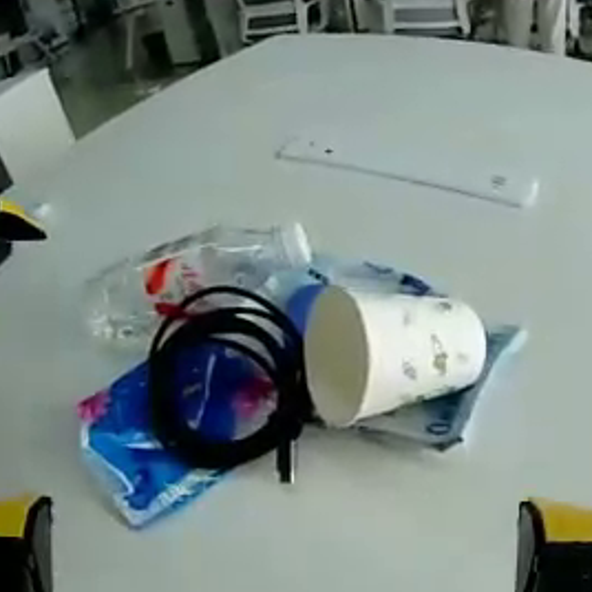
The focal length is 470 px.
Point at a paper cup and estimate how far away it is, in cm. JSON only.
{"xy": [381, 350], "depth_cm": 20.2}
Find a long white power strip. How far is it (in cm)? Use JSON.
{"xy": [440, 168], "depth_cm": 45.2}
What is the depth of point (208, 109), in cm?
72.0
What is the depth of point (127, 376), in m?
0.317
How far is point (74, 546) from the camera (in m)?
0.237
